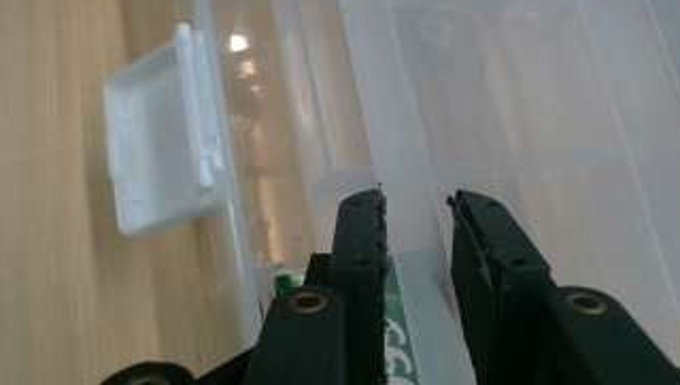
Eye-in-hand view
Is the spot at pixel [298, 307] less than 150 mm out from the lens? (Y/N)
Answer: Y
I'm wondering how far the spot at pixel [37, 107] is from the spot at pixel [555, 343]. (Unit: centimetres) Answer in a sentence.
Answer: Taking depth into account, the spot at pixel [555, 343] and the spot at pixel [37, 107] are 25.8 cm apart.
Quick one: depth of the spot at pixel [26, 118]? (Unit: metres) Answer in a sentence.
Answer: The z-distance from the camera to the spot at pixel [26, 118] is 0.235 m.
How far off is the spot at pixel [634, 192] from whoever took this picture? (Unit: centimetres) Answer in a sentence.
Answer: From the lens, the spot at pixel [634, 192] is about 22.9 cm away.
